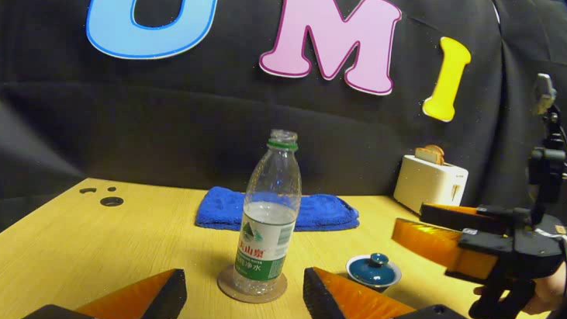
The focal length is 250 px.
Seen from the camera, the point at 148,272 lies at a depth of 28 cm.
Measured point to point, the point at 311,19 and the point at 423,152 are 51 cm apart.
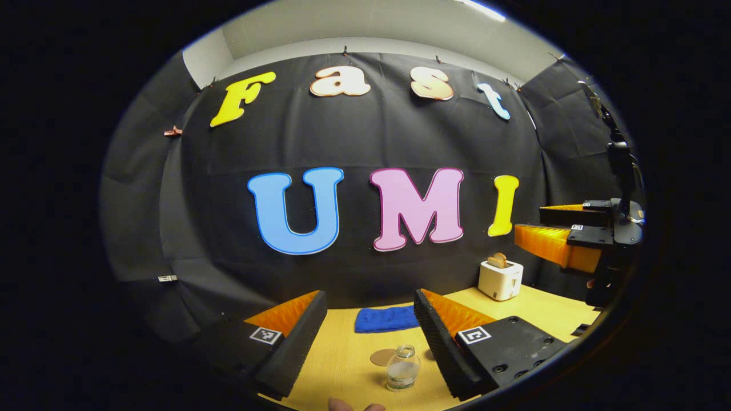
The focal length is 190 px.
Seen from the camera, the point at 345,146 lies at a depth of 59 cm.
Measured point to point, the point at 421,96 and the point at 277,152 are 61 cm apart.
